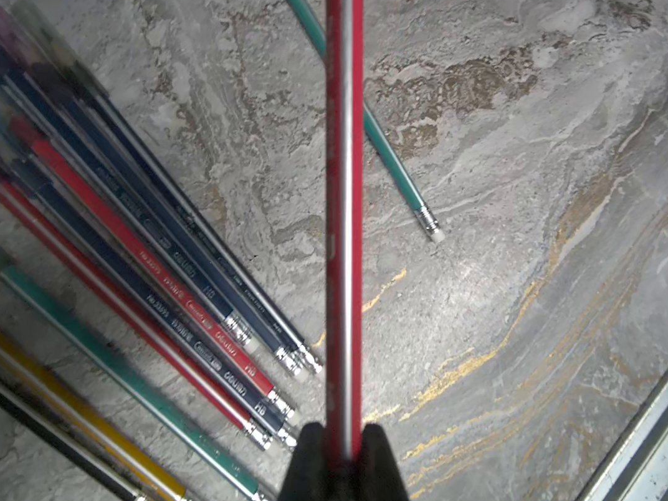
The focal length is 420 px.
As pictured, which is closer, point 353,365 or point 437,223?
point 353,365

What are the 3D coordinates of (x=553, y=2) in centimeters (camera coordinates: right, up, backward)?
(12.5, 13.3, -22.5)

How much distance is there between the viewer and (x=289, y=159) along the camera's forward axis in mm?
198

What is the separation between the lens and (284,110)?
0.197 m

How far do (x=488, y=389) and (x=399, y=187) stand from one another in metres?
0.109

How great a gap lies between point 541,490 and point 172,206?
0.231 meters

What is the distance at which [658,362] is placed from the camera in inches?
9.53

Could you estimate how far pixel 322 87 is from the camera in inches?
7.89

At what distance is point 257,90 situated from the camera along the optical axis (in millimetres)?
195

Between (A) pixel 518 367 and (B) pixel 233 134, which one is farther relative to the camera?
(A) pixel 518 367

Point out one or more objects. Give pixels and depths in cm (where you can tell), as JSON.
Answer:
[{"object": "green pencil", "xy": [397, 167], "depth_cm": 20.3}, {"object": "metal rail", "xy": [666, 476], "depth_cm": 24.3}, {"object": "red pencil", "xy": [345, 119]}]

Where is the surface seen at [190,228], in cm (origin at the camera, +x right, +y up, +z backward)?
(-6.4, 1.0, -18.9)

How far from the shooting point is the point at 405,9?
208 mm

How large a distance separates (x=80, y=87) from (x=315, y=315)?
0.459ft

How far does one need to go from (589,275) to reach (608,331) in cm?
3.2

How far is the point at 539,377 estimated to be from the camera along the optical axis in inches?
8.91

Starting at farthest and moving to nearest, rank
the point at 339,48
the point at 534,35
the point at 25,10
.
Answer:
the point at 534,35 > the point at 25,10 > the point at 339,48

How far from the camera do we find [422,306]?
212mm
